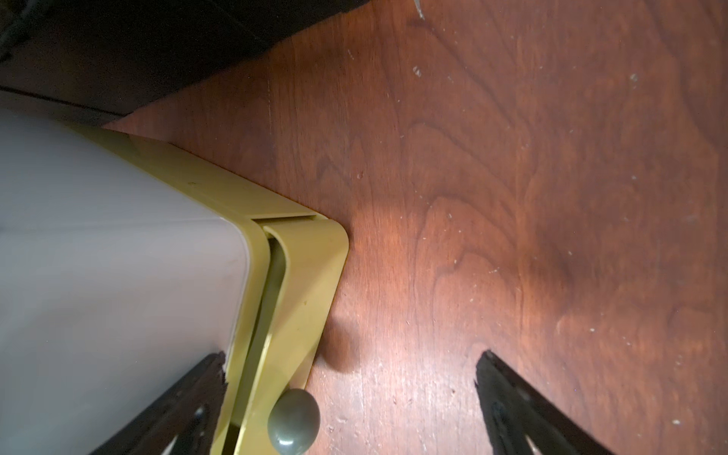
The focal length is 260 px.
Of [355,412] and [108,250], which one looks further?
[355,412]

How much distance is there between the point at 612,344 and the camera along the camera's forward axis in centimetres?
11.4

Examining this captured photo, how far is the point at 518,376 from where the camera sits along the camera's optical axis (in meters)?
0.078

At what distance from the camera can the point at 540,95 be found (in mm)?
119

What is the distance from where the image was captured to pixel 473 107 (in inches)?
5.14

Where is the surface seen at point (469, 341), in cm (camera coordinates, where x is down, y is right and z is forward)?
(5.9, 6.3, 13.7)

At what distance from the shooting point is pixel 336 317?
6.63 inches

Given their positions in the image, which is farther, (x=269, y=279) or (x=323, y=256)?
(x=323, y=256)

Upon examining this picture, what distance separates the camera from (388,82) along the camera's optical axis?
14.7cm

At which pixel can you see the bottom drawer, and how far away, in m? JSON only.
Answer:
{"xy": [303, 267], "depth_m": 0.115}

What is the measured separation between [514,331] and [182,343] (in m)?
0.145

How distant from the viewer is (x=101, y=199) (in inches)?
3.36

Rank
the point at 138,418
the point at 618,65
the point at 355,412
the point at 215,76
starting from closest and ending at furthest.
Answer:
the point at 138,418 → the point at 618,65 → the point at 355,412 → the point at 215,76

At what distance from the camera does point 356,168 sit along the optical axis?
0.157m

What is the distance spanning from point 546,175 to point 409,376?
0.124 meters

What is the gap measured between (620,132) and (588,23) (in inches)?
1.84

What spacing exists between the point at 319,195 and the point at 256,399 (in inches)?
4.26

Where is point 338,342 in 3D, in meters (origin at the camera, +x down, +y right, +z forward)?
(0.073, -0.009, 0.169)
